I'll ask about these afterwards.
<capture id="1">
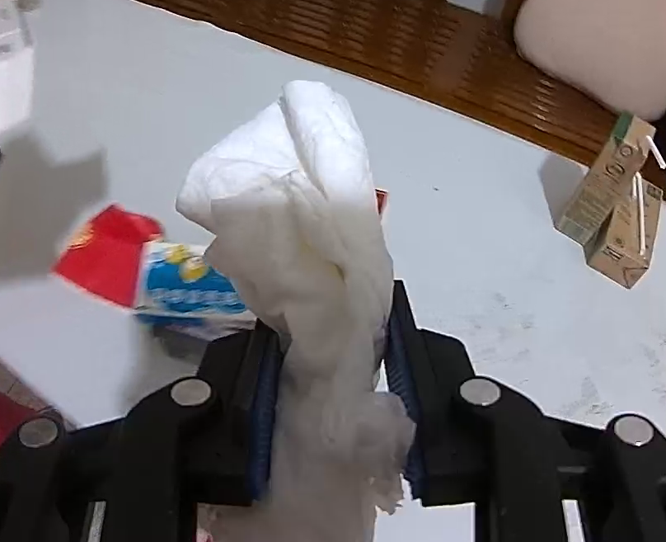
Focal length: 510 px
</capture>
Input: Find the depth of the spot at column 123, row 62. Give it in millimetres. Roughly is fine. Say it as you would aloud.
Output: five hundred fifty-four millimetres
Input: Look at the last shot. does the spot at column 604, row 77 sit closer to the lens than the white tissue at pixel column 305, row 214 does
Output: no
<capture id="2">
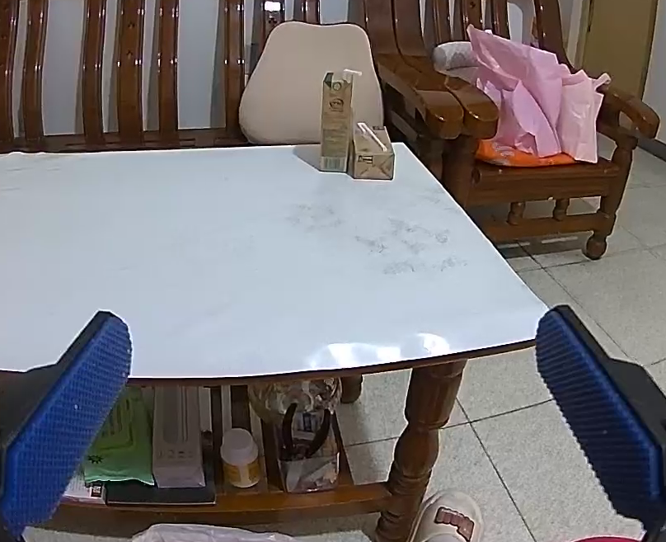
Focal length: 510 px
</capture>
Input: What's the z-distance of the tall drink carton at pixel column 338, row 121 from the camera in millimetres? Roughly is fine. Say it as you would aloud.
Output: six hundred sixty millimetres
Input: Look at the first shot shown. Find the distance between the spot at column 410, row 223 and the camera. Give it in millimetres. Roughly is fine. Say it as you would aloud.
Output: four hundred seventy millimetres
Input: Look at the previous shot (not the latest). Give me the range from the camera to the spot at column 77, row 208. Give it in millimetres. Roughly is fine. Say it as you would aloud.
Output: four hundred thirty-two millimetres
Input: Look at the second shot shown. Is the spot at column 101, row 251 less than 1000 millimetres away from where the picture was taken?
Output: yes
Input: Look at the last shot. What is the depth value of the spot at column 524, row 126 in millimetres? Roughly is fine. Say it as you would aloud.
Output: one thousand two hundred nine millimetres
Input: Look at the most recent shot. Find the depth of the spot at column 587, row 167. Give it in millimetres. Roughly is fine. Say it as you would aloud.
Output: one thousand two hundred ninety-eight millimetres
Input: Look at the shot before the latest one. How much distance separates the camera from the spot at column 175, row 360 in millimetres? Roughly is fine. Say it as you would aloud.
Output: three hundred seventy-one millimetres
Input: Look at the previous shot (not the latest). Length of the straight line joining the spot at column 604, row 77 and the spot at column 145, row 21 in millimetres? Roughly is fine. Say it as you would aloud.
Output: nine hundred forty-three millimetres
